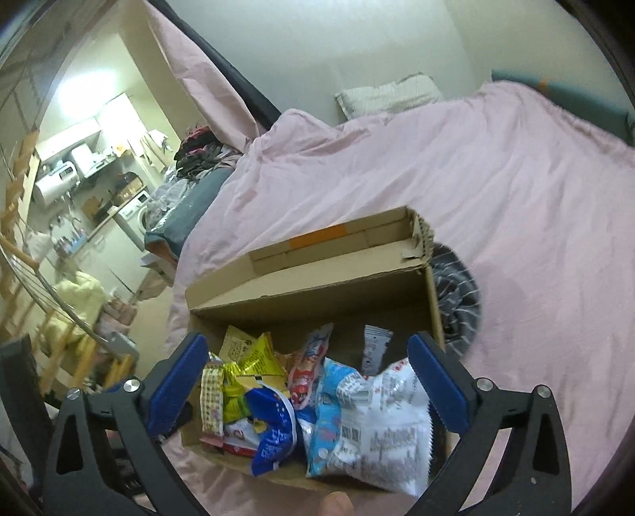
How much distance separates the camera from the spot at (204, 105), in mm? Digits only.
812
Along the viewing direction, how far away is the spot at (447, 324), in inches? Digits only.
9.6
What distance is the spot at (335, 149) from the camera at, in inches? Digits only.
33.3
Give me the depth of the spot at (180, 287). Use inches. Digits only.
19.0
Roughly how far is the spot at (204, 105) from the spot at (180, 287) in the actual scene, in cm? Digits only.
80.9
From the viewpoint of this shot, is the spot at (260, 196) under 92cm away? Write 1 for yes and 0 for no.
1
